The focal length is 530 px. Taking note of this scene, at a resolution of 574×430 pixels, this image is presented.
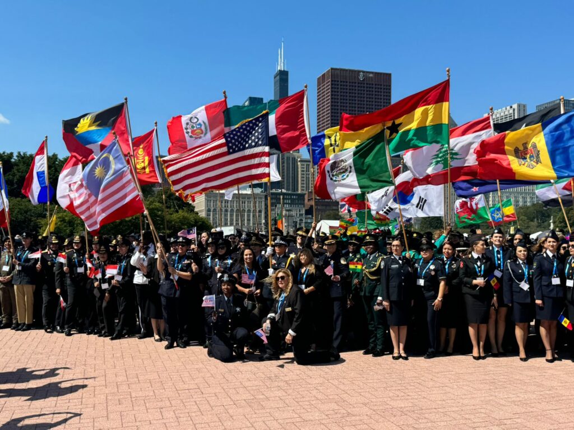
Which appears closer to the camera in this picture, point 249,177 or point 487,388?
point 487,388

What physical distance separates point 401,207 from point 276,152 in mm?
5858

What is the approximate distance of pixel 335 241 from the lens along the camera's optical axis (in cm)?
1109

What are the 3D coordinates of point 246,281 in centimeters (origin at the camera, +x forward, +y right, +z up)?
(1002, -78, -127)

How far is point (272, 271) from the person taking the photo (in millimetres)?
10023

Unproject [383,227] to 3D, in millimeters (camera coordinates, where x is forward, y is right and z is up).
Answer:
(25797, 4723, -620)

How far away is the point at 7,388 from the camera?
7570mm

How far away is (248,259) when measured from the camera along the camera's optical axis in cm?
1000

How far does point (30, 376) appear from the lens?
8211mm

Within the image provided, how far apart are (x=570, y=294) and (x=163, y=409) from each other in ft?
22.6

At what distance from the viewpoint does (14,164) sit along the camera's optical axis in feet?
213

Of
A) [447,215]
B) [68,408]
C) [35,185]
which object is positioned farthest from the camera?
[35,185]

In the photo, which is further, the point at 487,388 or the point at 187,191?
the point at 187,191

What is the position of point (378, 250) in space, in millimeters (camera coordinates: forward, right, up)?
(10109, 1765, -685)

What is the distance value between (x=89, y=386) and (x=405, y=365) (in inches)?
196

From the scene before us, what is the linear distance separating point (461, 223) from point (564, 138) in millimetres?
9507

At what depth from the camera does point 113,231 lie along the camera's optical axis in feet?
181

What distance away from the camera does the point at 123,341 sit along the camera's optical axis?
11031mm

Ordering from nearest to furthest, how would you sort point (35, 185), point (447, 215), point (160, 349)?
point (160, 349) → point (447, 215) → point (35, 185)

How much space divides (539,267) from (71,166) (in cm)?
1203

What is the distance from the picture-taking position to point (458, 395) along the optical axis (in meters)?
7.00

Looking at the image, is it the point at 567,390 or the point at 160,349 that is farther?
the point at 160,349

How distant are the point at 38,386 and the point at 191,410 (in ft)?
9.01
